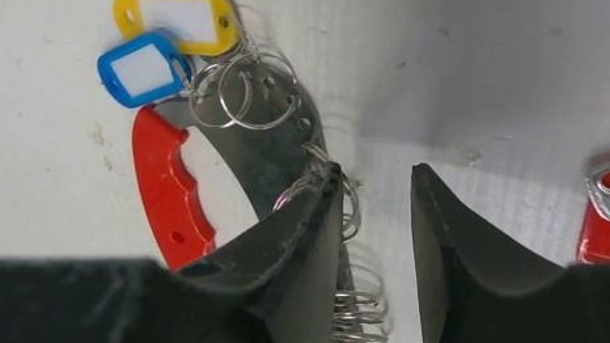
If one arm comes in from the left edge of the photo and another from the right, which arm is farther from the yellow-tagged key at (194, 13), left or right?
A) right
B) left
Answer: A
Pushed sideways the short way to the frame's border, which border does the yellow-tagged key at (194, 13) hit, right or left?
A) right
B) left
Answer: B
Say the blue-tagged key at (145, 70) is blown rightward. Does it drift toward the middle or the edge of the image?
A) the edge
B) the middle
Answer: B
